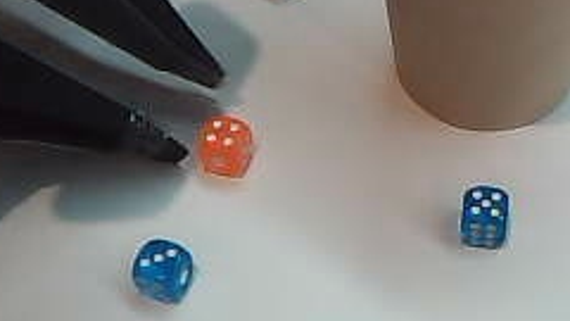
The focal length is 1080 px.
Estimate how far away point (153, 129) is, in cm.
28.3
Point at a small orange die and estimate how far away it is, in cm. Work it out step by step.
Position in the image: (226, 146)
Endpoints: (225, 115), (225, 177)
Span in the image = 177 − 115 = 62 px
True span ≈ 1.7 cm
Depth = focal length × true span / span in the image = 1080 × 1.7 / 62 = 29.6 cm
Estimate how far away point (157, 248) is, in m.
0.27
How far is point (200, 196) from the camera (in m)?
0.29
